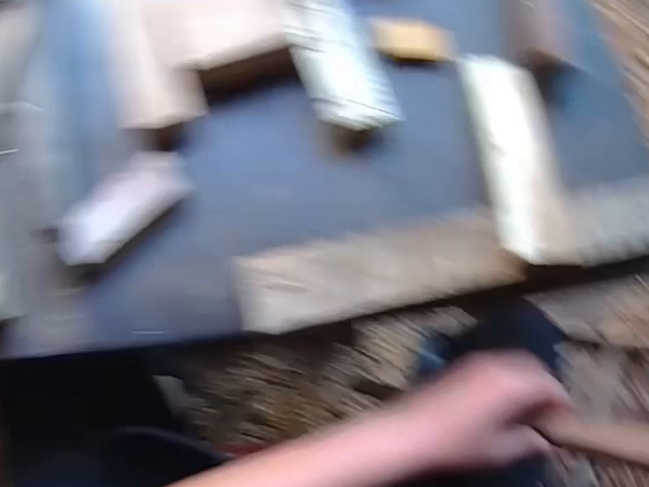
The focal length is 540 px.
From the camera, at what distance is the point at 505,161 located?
0.359m

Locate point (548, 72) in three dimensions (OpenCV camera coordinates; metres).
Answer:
(0.184, -0.140, 0.396)

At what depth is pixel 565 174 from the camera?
360mm

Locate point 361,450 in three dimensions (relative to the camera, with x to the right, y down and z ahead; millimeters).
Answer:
(26, 129, 322)

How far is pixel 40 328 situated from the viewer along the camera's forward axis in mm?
339

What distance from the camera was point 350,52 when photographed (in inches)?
15.24

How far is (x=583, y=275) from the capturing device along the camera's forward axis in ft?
3.591

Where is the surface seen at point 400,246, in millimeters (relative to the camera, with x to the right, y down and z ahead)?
(49, 2, 347)

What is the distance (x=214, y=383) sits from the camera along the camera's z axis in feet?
3.065

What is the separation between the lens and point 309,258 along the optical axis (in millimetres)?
345

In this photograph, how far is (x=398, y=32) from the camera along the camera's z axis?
15.42 inches

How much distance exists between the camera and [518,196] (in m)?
0.347

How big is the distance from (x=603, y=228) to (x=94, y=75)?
0.394 meters

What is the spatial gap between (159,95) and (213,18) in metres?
0.081

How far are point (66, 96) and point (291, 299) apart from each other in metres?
0.236
